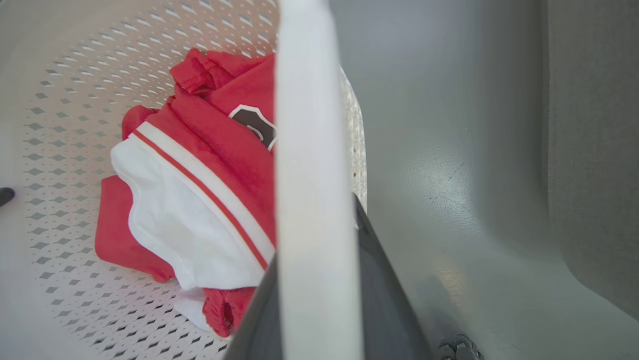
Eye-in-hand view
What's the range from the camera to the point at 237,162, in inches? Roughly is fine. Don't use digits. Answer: six inches
